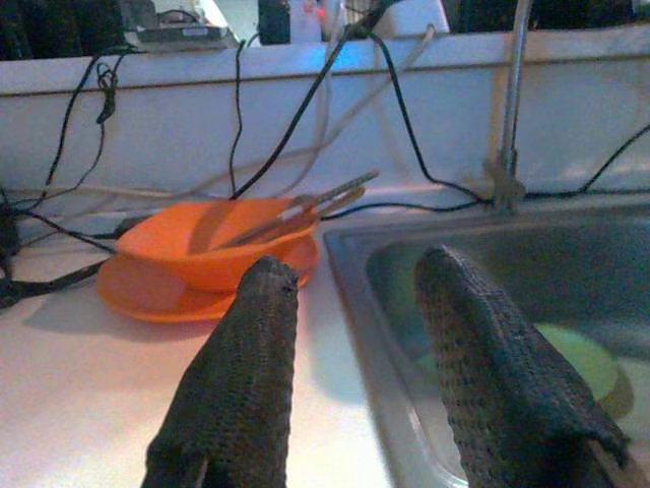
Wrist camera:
the point at (338, 360) camera depth: 288 mm.
the point at (496, 206) camera depth: 572 mm.
the point at (207, 116) camera depth: 527 mm.
the point at (281, 252) camera depth: 377 mm.
the point at (430, 312) camera depth: 92 mm.
the point at (348, 444) camera depth: 217 mm.
